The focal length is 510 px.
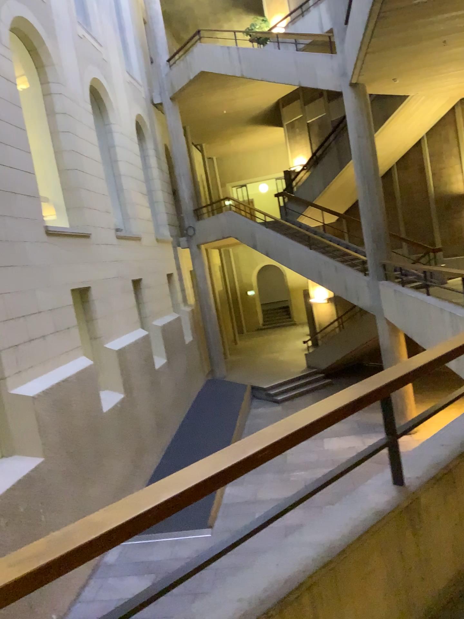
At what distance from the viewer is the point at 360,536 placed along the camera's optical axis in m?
1.79

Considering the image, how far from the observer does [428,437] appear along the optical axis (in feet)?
7.84

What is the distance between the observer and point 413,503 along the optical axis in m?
1.99

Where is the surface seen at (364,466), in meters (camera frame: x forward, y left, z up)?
(2.03, -0.53, -0.65)

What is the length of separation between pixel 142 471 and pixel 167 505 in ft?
0.51

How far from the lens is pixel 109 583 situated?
1.29 metres

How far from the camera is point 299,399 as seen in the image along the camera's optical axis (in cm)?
190

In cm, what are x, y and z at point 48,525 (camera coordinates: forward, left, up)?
(122, 43, -53)

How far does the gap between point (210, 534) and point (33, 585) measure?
21.0 inches

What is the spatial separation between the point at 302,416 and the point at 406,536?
72 cm

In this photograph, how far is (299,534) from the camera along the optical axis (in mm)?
1810

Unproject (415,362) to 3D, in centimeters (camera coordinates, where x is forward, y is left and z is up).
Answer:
(212, -76, -25)

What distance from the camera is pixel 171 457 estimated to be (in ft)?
4.94

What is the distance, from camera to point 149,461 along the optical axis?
1.47 meters

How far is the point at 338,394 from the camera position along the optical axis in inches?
72.4

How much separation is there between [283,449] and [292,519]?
16.3 inches
